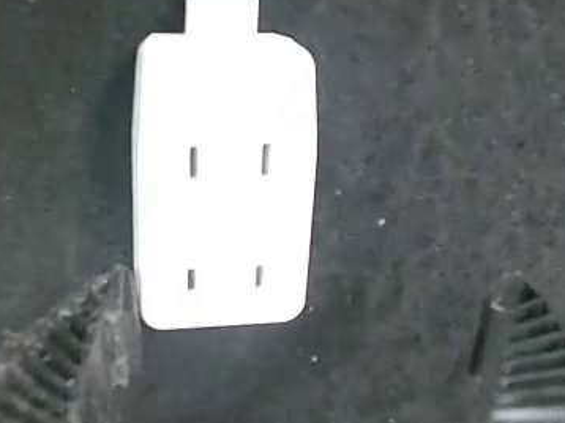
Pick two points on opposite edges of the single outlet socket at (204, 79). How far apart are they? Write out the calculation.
Physical size ~ 3.0 cm
Opposite edges: (134, 79), (314, 79)
Apparent size = 314 - 134 = 180 px
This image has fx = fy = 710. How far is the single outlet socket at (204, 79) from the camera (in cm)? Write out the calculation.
Depth = focal length * physical size / apparent size = 710 * 3.0 / 180 = 11.8 cm
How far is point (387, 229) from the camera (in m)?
0.144
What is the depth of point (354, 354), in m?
0.152
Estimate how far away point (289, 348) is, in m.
0.149
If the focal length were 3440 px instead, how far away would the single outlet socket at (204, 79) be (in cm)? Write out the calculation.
Depth = focal length * physical size / apparent size = 3440 * 3.0 / 180 = 57.3 cm
